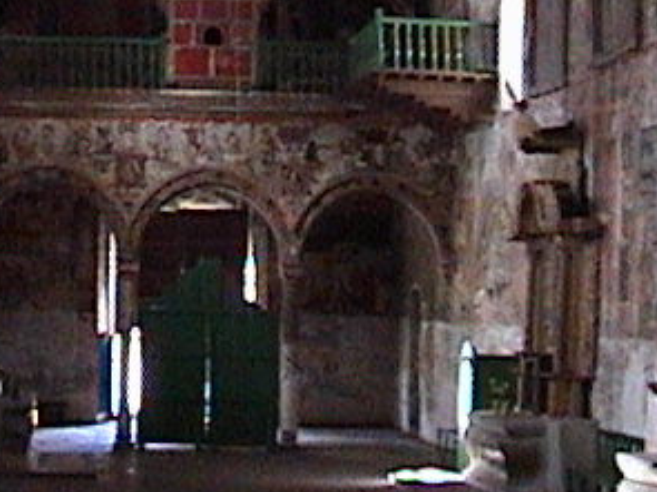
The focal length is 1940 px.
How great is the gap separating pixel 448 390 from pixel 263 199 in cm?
404

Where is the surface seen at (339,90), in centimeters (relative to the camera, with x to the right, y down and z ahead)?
(17, -239, 2975)

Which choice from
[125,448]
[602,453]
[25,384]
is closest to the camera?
[602,453]

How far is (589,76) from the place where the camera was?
22.6 meters

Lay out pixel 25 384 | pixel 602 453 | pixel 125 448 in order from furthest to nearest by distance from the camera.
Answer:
1. pixel 25 384
2. pixel 125 448
3. pixel 602 453

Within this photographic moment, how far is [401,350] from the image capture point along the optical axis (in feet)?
109

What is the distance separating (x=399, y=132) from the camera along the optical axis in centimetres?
3004

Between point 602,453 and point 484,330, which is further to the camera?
point 484,330

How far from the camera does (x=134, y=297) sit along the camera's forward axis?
3056 cm

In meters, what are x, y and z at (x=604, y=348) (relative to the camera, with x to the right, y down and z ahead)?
(3.00, 1.11, 21.39)

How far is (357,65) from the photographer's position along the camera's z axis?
94.3 ft

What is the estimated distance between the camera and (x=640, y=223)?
20.3 m

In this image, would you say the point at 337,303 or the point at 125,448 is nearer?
the point at 125,448

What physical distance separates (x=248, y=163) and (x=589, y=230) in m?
8.95

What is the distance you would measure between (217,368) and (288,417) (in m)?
2.28

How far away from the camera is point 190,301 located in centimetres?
2737

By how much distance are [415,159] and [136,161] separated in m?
4.30

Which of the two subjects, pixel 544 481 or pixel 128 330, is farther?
pixel 128 330

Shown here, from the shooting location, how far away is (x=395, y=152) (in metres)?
30.1

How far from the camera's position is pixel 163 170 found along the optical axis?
97.0 ft

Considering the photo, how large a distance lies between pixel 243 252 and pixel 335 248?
8.25ft

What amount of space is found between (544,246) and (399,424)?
32.7ft

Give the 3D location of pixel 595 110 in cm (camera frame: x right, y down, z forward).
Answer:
(304, -155, 2218)
